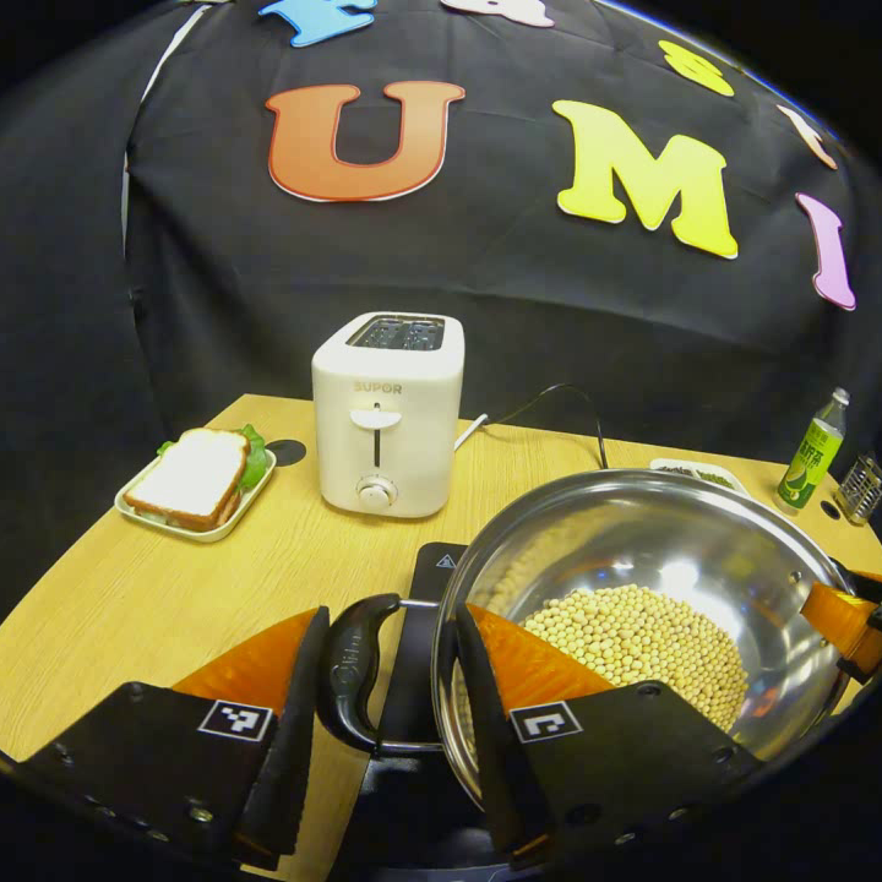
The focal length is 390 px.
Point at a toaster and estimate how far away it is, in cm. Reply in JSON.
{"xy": [388, 363], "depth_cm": 27.2}
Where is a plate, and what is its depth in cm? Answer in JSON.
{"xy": [246, 497], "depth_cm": 33.3}
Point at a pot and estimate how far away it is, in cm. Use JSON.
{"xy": [611, 528], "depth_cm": 22.8}
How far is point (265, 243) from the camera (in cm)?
47.5
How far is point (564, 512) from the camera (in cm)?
22.0
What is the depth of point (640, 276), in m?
0.481
